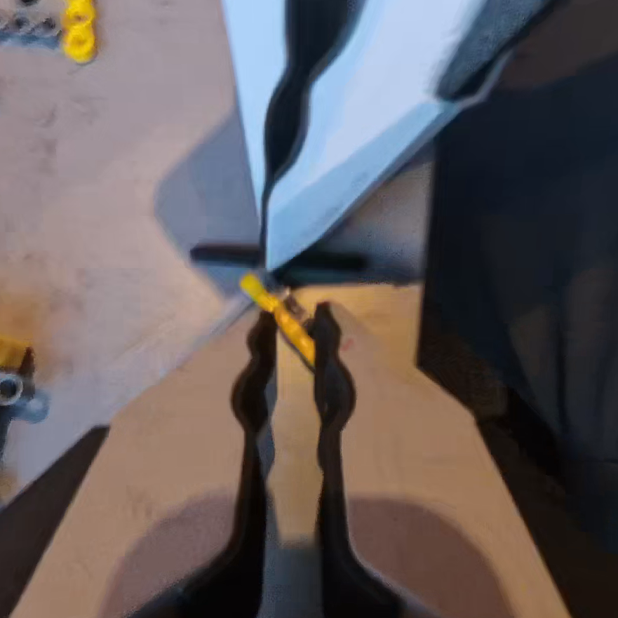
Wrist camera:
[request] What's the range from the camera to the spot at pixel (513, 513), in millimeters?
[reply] About 77 millimeters.
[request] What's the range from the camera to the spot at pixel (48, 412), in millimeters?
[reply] About 147 millimeters.
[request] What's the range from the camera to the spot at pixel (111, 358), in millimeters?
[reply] About 151 millimeters.
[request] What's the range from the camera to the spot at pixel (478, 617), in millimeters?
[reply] About 62 millimeters.
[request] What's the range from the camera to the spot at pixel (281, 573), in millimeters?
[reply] About 140 millimeters.
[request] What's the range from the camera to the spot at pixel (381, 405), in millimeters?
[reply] About 98 millimeters.
